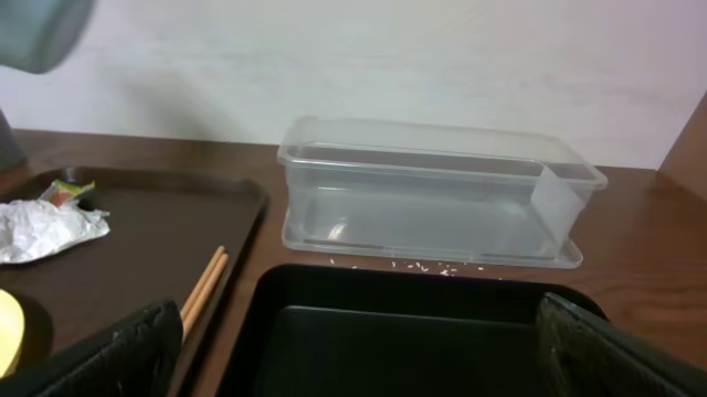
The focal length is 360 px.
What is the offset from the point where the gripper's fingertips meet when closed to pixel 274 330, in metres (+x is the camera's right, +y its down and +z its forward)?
(-0.061, 0.073, 0.194)

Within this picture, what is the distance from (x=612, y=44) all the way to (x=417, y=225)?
416mm

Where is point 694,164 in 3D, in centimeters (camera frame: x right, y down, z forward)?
(55.2, -5.2, 57.0)

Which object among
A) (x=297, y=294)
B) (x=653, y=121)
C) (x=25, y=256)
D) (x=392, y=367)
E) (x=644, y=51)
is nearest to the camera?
(x=392, y=367)

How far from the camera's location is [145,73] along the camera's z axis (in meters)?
0.566

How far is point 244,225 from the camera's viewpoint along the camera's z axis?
1.346ft

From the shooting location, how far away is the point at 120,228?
391 mm

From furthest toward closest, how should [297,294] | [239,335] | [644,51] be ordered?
1. [644,51]
2. [297,294]
3. [239,335]

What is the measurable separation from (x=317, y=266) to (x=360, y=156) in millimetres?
150

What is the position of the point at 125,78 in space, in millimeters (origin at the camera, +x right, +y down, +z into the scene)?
(-361, -190, 571)

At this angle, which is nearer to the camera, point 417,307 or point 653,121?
point 417,307

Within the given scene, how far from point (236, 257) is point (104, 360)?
0.289m

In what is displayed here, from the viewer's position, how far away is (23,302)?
11.74 inches

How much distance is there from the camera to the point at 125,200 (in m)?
0.442

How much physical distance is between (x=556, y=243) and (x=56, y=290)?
1.619 feet

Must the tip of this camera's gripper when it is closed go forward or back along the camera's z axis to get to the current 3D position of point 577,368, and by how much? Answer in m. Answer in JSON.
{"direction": "back", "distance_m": 0.022}

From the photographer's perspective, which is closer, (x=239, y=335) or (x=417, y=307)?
(x=239, y=335)

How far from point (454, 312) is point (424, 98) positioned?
1.224ft

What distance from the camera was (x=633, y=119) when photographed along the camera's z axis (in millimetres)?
584

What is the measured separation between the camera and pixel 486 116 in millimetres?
587

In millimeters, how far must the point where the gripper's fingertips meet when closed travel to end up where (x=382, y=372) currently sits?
195

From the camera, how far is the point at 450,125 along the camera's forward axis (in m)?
0.597

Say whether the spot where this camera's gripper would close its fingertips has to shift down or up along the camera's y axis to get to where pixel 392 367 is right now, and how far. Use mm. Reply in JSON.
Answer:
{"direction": "down", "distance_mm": 93}

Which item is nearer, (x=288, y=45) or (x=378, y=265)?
(x=378, y=265)

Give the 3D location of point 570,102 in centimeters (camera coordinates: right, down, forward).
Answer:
(35.4, -15.3, 57.2)

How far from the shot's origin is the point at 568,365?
75 millimetres

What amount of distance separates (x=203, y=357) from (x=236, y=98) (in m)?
0.430
